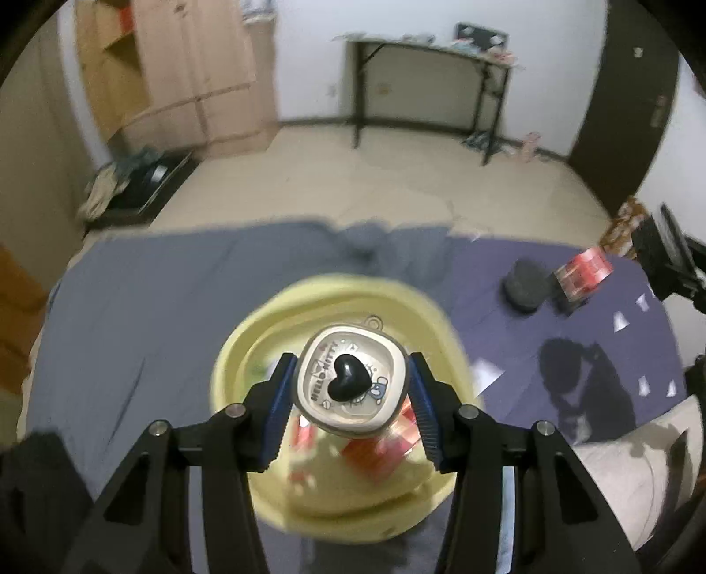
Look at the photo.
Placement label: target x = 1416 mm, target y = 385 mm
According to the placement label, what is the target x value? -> The target x value is 1416 mm.
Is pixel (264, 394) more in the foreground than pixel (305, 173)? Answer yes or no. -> yes
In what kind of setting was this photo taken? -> An indoor room
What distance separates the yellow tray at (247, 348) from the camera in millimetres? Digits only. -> 280
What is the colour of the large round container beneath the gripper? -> Pale yellow
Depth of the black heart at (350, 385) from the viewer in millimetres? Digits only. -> 107
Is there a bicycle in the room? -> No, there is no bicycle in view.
